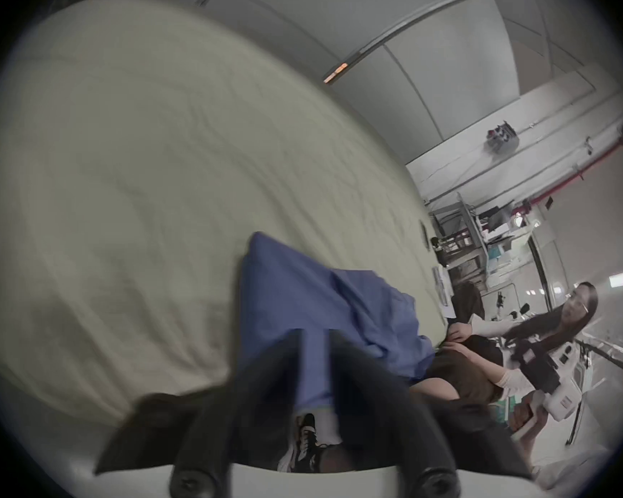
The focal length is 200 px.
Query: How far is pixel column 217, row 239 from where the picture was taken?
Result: 17.0 cm
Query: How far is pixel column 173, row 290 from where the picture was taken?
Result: 12.9 cm
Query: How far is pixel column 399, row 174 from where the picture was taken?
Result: 89.7 cm
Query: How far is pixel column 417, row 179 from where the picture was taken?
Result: 231.8 cm
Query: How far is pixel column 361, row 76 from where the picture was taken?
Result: 103.7 cm
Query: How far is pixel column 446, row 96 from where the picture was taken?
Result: 110.1 cm
